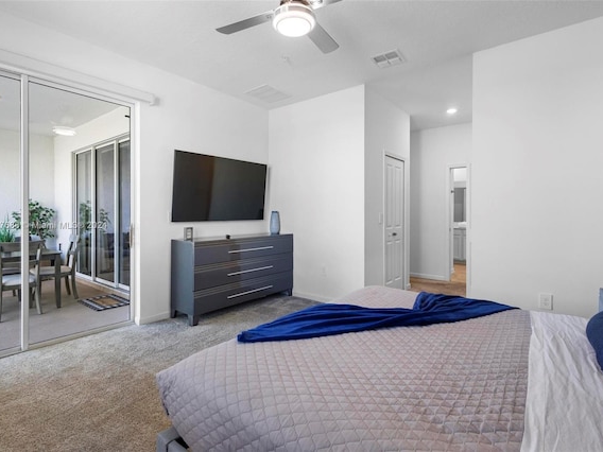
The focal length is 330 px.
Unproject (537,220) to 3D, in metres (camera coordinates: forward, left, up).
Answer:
(2.92, -2.15, 0.05)

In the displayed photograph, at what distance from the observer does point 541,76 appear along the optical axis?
2887mm

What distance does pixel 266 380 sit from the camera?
3.96ft

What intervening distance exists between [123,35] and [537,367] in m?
3.83

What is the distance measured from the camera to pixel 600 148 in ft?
8.66

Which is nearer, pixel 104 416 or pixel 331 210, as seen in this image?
pixel 104 416

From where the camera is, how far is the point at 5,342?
288 centimetres

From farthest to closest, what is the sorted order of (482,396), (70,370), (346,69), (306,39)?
1. (346,69)
2. (306,39)
3. (70,370)
4. (482,396)

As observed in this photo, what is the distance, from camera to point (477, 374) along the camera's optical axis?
1.24m

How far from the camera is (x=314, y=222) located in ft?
15.2

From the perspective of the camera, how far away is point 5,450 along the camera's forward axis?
5.68 ft

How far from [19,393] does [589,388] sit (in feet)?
10.3

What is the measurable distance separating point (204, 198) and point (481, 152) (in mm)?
3181

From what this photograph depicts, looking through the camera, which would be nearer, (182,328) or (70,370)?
(70,370)

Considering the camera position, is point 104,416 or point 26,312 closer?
point 104,416

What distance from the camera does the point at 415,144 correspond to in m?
6.39

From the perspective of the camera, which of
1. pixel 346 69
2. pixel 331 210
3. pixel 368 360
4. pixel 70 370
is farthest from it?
pixel 331 210

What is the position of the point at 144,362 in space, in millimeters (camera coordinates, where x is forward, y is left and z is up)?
(2714, 1273, -1112)

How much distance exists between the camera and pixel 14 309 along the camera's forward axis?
2947 mm

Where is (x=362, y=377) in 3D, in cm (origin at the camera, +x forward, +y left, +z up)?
(123, -23, -57)

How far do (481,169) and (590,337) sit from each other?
2153 millimetres

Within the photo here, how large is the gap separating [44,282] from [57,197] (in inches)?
31.9

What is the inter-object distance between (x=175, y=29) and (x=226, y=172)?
1.79m
